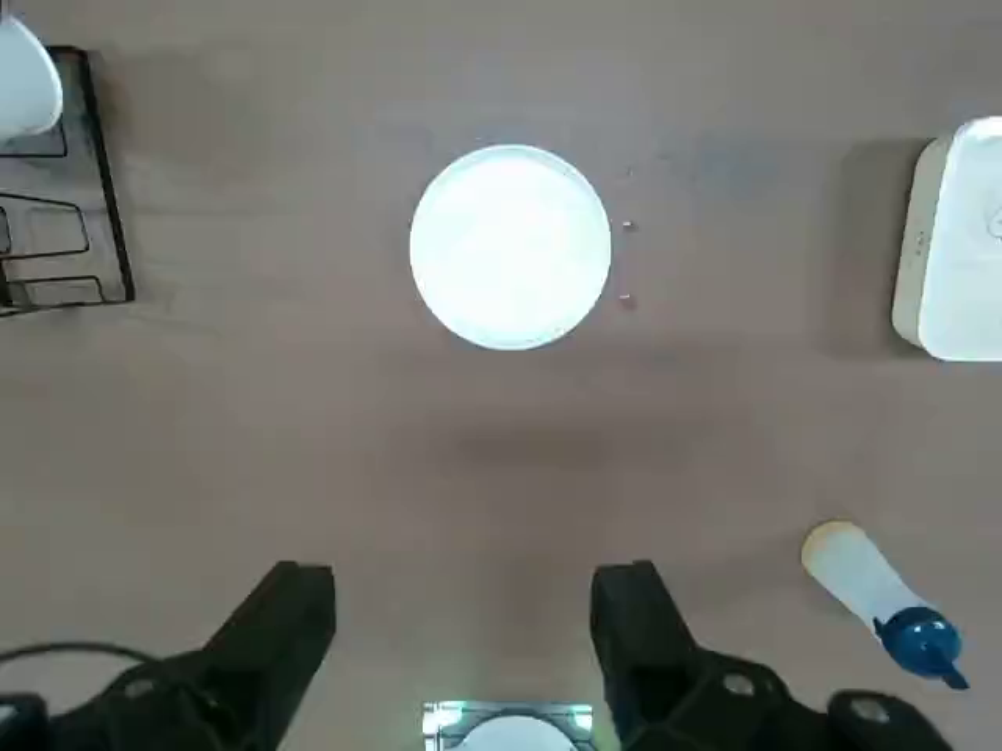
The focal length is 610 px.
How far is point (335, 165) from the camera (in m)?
0.56
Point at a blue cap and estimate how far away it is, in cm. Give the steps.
Pixel: (924, 642)
Opposite edges: (898, 662), (961, 639)
Apparent size = sqrt((961 - 898)^2 + (662 - 639)^2) = 67 px
Real size: about 5.3 cm
Distance from the camera = focal length * real size / apparent size = 610 * 5.3 / 67 = 48.3 cm
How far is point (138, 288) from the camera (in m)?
0.59
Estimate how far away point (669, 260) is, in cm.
56.9
